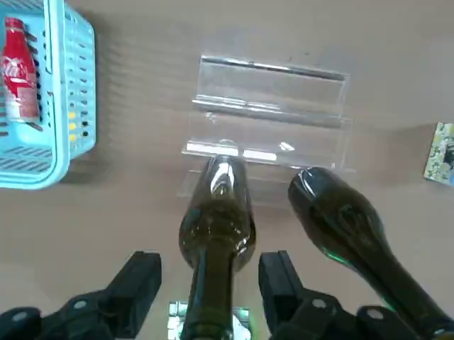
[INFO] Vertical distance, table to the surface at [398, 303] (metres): 0.406
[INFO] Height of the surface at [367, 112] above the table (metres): 0.000
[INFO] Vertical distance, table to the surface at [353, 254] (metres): 0.342
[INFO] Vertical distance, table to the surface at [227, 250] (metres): 0.388
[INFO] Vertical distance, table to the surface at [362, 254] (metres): 0.350
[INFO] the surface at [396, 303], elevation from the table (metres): 0.405
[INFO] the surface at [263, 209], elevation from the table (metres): 0.000
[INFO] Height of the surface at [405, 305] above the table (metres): 0.411
